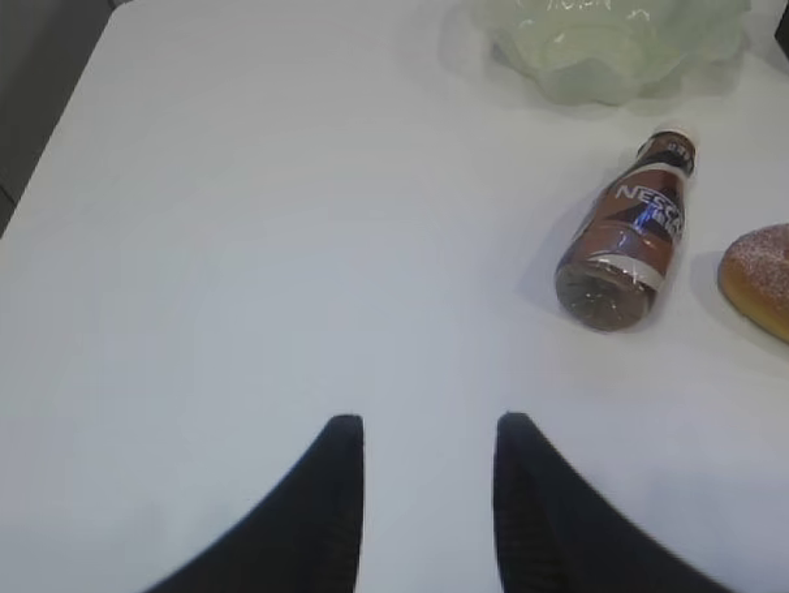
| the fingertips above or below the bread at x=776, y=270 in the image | below |
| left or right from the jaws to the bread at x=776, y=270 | right |
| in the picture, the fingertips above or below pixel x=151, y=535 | above |
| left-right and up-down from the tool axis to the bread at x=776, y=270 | 19.4 centimetres right / 4.4 centimetres down |
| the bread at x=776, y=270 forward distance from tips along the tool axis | 23.8 centimetres |
